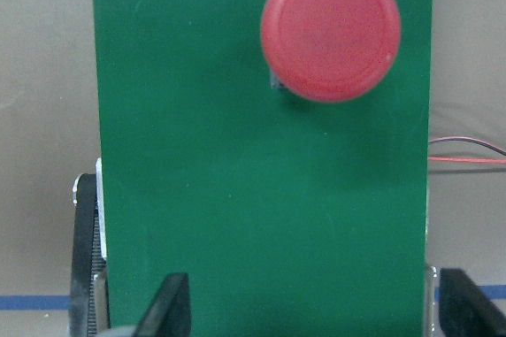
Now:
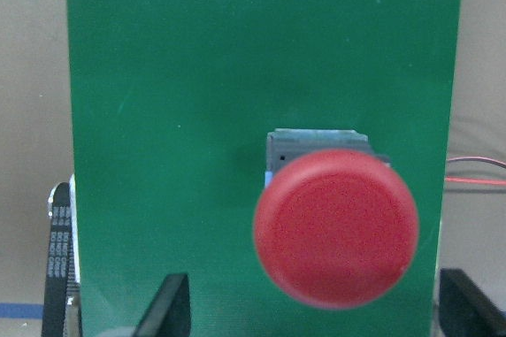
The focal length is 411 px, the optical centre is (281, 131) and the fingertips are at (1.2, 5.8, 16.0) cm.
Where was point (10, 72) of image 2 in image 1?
[33, 78]
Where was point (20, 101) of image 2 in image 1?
[43, 103]
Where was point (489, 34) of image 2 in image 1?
[464, 27]
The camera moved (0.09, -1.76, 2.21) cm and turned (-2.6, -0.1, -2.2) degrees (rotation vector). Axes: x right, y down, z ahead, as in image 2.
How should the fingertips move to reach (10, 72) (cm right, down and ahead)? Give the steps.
In image 1: (33, 78)
Lens distortion: small
Corrected for the turn = (33, 78) rotated by (2.6, 0.1, 2.2) degrees = (35, 49)
Shift in x = 35 - 10 = 25 px
Pixels from centre = 35 - 281 = -246 px
Depth = (focal length · move right - pixels from centre · move ahead) / shift = (411 · 0.09 - (-246) · 2.21) / 25 = (36.99 - (-543.66)) / 25 = 580.65 / 25 = 23.2 cm
Right of the camera = (x - centre x) · depth / focal length = (10 - 281) · 23.2 / 411 = -15.3 cm
Down from the camera = (y - centre y) · depth / focal length = (72 - 131) · 23.2 / 411 = -3.3 cm
From the fingertips = (right, down, depth) - fingertips = (-15.3, -3.3, 23.2) - (1.2, 5.8, 16.0) = (-16.5, -9.1, 7.2) cm
Between the fingers? no
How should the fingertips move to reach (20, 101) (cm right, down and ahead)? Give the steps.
In image 1: (43, 103)
Lens distortion: small
Corrected for the turn = (43, 103) rotated by (2.6, 0.1, 2.2) degrees = (44, 75)
Shift in y = 75 - 101 = -26 px
Pixels from centre = 75 - 131 = -56 px
Depth = (focal length · move down - pixels from centre · move ahead) / shift = (411 · (-1.76) - (-56) · 2.21) / (-26) = (-723.36 - (-123.76)) / (-26) = -599.6 / (-26) = 23.1 cm
Right of the camera = (x - centre x) · depth / focal length = (20 - 281) · 23.1 / 411 = -14.7 cm
Down from the camera = (y - centre y) · depth / focal length = (101 - 131) · 23.1 / 411 = -1.7 cm
From the fingertips = (right, down, depth) - fingertips = (-14.7, -1.7, 23.1) - (1.2, 5.8, 16.0) = (-15.9, -7.5, 7.1) cm
Between the fingers? no
